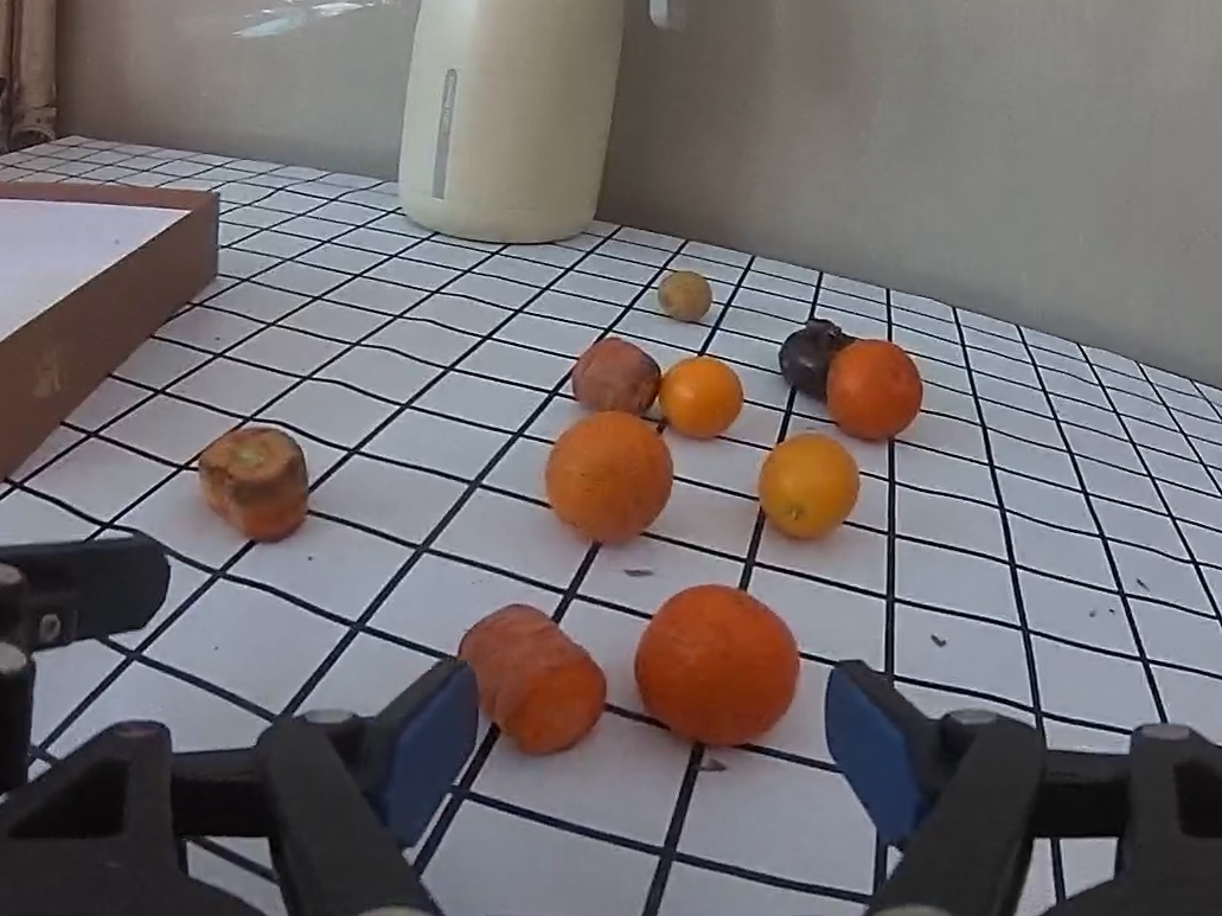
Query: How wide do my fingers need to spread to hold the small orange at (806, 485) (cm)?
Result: 3.6 centimeters.
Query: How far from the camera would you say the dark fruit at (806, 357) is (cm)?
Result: 40.3 centimeters.
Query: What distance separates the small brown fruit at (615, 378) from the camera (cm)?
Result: 34.5 centimeters.
